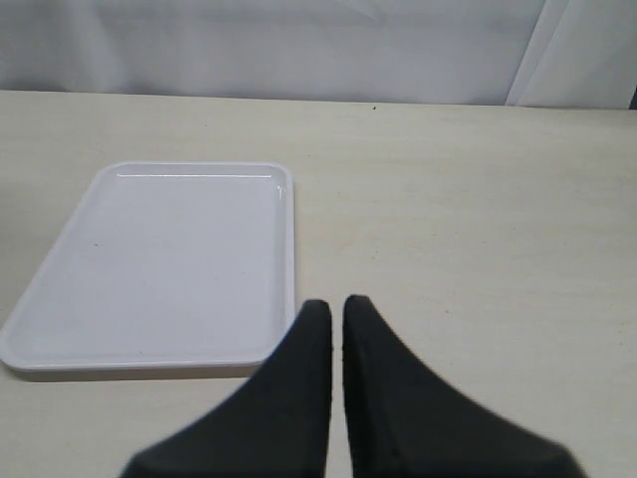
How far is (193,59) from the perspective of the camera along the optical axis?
69.1 centimetres

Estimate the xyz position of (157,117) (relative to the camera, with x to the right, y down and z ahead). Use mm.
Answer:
(-210, -134, 647)

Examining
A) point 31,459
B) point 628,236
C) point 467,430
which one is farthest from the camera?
point 628,236

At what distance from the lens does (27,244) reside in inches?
16.64

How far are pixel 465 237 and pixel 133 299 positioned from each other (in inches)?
11.60

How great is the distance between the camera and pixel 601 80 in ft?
2.309

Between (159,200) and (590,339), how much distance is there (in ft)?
1.286

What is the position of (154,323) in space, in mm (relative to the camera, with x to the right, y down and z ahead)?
(-119, 76, 359)

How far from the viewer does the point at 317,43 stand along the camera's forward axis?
0.675m

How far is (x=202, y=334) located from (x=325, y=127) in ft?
1.201

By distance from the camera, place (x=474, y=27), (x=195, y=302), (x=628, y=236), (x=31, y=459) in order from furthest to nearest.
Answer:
(x=474, y=27) → (x=628, y=236) → (x=195, y=302) → (x=31, y=459)

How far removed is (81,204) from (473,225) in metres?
0.370

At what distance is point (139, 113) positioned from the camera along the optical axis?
25.68 inches

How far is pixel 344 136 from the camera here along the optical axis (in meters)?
0.627

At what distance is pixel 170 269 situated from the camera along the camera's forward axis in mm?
406

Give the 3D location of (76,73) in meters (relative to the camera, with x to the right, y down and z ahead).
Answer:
(-0.343, -0.208, 0.704)

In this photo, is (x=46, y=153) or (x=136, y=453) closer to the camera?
(x=136, y=453)

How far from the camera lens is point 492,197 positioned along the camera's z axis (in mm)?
522

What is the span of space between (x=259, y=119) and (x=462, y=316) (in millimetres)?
395

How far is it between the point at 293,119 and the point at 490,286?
0.360 metres

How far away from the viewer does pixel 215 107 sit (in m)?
0.683

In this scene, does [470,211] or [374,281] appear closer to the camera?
[374,281]

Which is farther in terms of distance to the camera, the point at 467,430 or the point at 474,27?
the point at 474,27
